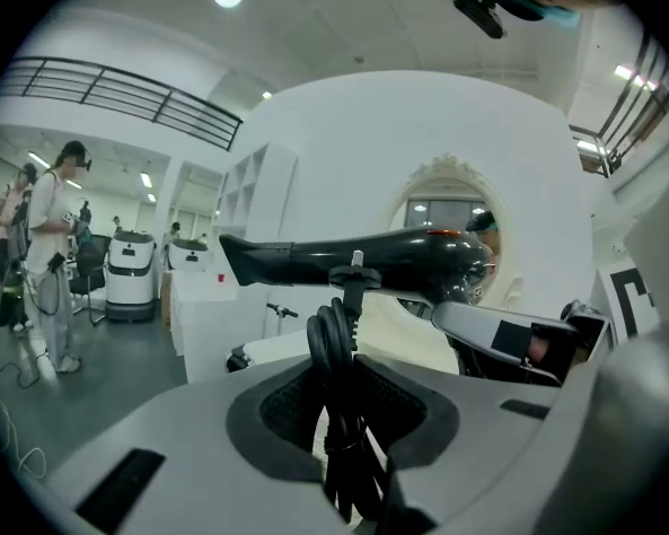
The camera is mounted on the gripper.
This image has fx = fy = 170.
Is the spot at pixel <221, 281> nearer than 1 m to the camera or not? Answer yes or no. no
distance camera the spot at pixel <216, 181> 2.40 m
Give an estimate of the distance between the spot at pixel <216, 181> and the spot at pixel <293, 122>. 2.00 m
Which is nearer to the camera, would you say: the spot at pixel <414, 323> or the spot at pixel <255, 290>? the spot at pixel <414, 323>
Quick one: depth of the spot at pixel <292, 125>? 1.27 m
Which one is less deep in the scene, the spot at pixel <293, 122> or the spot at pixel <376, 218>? the spot at pixel <376, 218>
